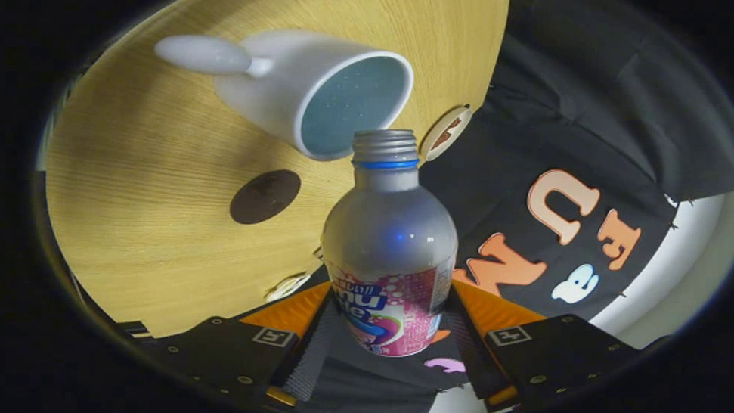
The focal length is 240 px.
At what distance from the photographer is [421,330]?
0.405 ft

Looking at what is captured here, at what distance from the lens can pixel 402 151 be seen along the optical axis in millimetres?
98

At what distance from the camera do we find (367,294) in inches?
4.22

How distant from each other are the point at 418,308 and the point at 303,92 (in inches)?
5.01

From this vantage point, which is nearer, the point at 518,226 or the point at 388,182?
the point at 388,182

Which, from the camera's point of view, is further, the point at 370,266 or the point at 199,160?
the point at 199,160

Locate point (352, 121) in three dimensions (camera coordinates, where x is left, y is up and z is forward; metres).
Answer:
(0.011, 0.068, 0.162)

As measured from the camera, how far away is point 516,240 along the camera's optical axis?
69.5cm

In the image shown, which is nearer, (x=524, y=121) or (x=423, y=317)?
(x=423, y=317)

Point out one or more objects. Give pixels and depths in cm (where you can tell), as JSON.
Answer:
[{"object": "small light disc", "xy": [445, 134]}, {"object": "dark coaster", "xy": [265, 196]}, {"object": "wooden counter", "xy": [144, 231]}, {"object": "bottle", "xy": [388, 246], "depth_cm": 9.7}, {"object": "cup", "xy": [326, 94]}]

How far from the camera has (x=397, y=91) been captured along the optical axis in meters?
0.148

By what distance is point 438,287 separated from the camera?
0.110 meters

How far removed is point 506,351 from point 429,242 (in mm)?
62

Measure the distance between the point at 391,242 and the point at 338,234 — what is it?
2.4 centimetres

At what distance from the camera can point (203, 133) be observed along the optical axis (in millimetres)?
151

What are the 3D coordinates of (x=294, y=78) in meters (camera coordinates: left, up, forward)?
(0.034, 0.064, 0.090)

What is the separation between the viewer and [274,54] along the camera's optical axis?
0.307ft

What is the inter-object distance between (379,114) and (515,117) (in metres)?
0.801
